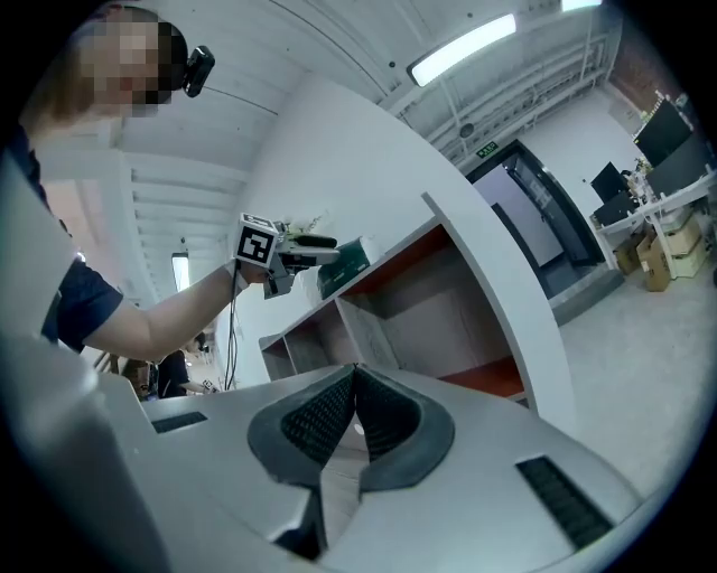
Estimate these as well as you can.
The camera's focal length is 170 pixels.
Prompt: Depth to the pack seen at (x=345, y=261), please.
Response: 13.6 inches

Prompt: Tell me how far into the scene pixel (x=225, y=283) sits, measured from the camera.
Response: 10.7 inches

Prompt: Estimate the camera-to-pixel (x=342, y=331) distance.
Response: 20.7 inches

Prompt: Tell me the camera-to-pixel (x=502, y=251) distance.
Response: 10.3 inches

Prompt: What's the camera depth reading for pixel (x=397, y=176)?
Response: 15.3 inches

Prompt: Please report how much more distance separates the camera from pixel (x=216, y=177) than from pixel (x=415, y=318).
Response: 30.6 inches

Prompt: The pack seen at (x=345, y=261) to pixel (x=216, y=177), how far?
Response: 71.6 inches

